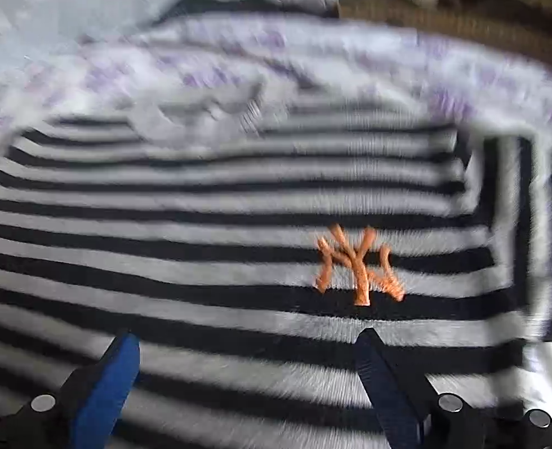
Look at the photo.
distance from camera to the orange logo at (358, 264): 17.4 cm.
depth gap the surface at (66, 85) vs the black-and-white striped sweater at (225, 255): 17.5 cm.
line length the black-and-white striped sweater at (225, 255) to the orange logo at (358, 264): 7.2 cm.
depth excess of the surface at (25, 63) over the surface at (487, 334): 37.3 cm.
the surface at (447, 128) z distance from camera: 23.0 cm.
